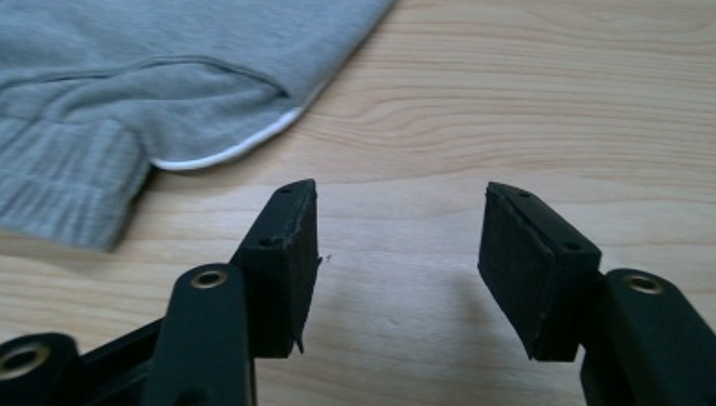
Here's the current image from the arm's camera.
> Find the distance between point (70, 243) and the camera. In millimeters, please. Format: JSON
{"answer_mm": 132}
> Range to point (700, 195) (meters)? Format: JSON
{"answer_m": 0.126}
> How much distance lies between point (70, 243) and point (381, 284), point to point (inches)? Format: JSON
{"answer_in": 4.1}
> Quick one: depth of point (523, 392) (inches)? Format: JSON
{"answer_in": 4.0}
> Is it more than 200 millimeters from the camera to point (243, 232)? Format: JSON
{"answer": false}
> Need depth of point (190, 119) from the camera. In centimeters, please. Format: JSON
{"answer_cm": 14.7}
